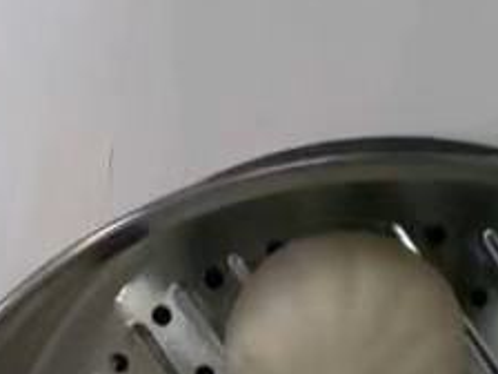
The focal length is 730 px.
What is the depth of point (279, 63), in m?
0.380
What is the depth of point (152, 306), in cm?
24.8
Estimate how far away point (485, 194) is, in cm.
23.2
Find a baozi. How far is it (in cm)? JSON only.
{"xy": [343, 346], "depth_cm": 20.4}
